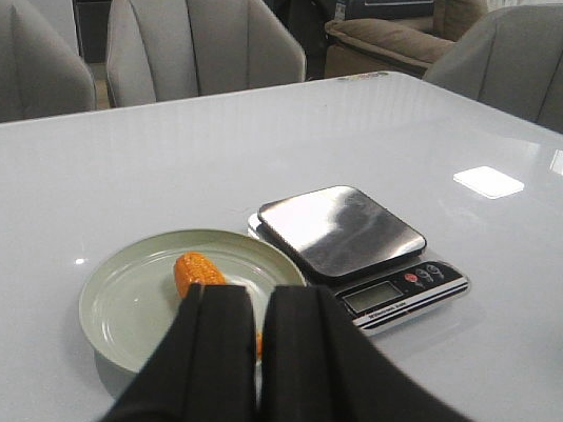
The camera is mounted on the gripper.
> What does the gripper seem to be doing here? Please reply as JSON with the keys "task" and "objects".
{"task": "reaching over a plate, apparently to handle an orange item near a digital scale", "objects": ["plate", "orange item", "digital scale"]}
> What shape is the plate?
Round
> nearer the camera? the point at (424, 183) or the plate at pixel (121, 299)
The plate at pixel (121, 299).
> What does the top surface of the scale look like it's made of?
Metal, perhaps stainless steel
